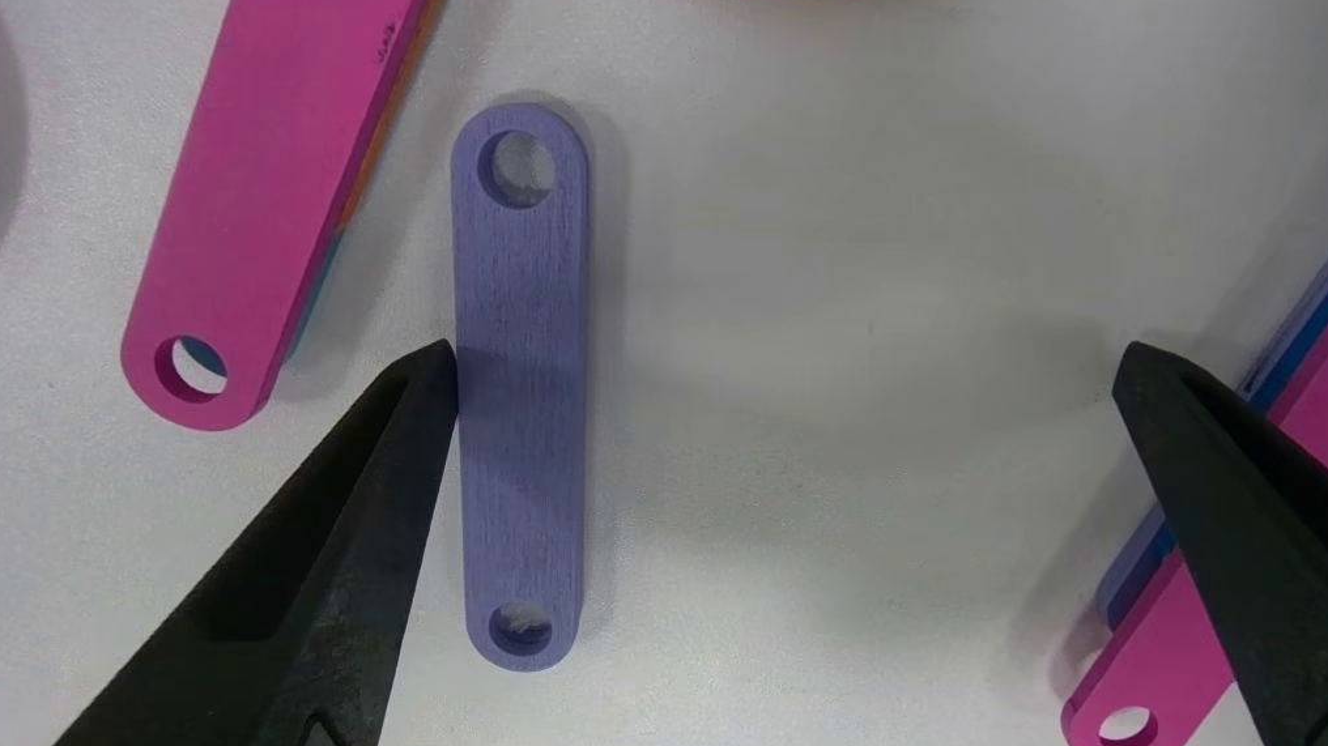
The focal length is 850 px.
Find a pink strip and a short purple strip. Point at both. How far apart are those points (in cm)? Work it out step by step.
Pink strip: pixel (282, 165), depth ≈ 10.9 cm
Short purple strip: pixel (522, 388), depth ≈ 12.4 cm
Gap in the image plane ≈ 4.0 cm
Depth gap = 12.4 − 10.9 = 1.5 cm
Straight-line distance = √(gap in the image plane² + depth gap²) = √(4.0² + 1.5²) = 4.3 cm
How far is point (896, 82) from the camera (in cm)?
11.4
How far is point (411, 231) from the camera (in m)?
0.121
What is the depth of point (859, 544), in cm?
13.7
